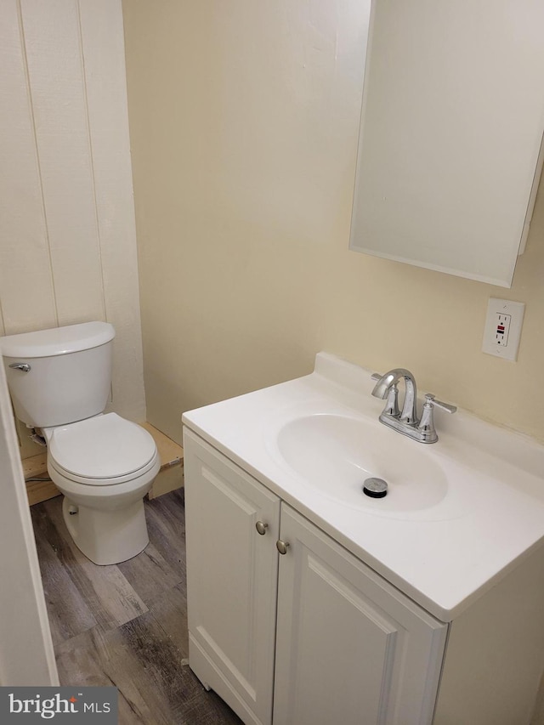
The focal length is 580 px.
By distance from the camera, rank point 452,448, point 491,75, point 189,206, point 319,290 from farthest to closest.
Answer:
point 189,206, point 319,290, point 452,448, point 491,75

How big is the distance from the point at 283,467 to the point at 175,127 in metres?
1.39

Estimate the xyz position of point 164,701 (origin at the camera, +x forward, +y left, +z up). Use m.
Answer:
(1.61, 0.30, -0.94)

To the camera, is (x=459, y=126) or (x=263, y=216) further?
(x=263, y=216)

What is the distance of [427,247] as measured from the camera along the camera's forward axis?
1260mm

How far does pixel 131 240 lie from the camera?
247 cm

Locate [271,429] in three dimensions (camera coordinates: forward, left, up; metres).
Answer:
(1.35, 0.00, -0.16)

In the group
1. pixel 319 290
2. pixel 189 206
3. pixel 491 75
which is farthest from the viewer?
pixel 189 206

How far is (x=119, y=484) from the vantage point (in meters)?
1.92

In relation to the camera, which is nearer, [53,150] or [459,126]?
[459,126]

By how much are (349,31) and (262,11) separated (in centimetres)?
36

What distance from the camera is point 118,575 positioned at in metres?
2.05

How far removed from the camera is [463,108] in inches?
44.5

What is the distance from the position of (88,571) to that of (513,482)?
1.54 m

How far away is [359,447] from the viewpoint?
1.42 m

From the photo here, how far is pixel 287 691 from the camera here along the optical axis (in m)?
1.28

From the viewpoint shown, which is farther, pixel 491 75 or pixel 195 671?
pixel 195 671

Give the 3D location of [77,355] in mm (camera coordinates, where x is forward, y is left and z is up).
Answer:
(2160, 725, 25)

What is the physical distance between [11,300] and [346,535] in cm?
174

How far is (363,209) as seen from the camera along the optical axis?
4.51ft

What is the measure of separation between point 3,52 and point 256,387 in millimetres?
1446

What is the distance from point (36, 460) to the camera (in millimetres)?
2443

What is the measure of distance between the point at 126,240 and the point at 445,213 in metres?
1.60
